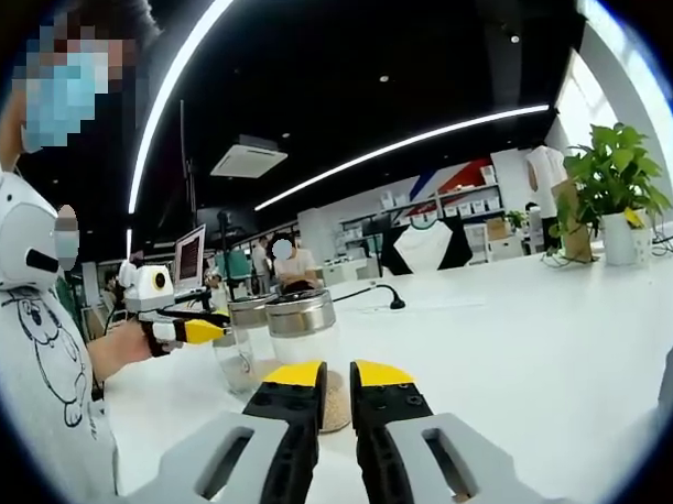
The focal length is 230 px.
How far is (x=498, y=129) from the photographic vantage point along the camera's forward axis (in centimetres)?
338.1

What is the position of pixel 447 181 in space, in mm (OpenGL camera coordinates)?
(2513, 1621, -4667)

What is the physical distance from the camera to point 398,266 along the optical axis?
1192 mm

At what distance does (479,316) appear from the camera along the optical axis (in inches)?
13.51

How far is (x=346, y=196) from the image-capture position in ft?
18.684

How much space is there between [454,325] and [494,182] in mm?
5030

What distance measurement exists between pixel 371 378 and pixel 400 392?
0.016m

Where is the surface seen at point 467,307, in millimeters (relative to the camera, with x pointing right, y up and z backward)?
(267, -113, -410)

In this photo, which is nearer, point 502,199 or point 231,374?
point 231,374

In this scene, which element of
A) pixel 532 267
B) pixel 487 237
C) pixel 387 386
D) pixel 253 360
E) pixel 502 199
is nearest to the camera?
pixel 387 386

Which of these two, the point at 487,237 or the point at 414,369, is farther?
the point at 487,237

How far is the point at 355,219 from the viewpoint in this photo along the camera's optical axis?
5.412 m

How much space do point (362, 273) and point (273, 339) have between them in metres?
4.010

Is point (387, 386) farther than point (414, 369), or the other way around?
point (414, 369)

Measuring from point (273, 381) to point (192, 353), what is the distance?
454mm

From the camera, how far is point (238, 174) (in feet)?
11.641

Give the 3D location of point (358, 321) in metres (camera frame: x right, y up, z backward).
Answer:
(0.048, -0.154, -0.494)

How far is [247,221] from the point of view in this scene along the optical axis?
7.549 feet

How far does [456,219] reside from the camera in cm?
106.1

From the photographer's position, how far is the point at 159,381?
0.829ft

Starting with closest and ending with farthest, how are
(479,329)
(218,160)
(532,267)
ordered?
(479,329), (532,267), (218,160)

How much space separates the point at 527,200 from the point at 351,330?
5067 mm

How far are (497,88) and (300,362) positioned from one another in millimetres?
3977
